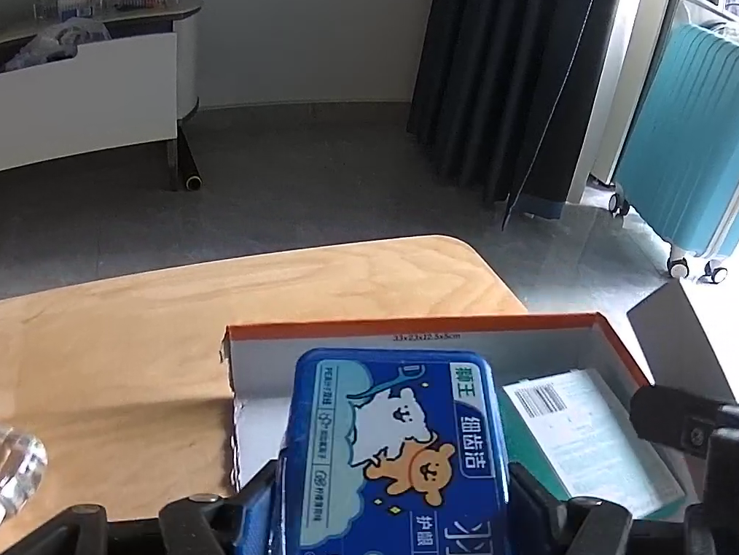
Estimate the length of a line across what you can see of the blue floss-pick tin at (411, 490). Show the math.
Physical span ≈ 5.5 cm
Opposite edges: (275, 495), (508, 488)
Apparent span = √((508 - 275)² + (495 - 488)²) = 233 px
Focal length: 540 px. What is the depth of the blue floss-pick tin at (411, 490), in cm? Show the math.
Distance from the camera = focal length · physical span / apparent span = 540 · 5.5 / 233 = 12.7 cm
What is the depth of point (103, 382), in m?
0.29
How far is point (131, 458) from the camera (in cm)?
25.5
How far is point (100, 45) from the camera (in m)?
0.77
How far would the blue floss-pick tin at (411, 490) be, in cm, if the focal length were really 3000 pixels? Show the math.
Distance from the camera = focal length · physical span / apparent span = 3000 · 5.5 / 233 = 70.8 cm
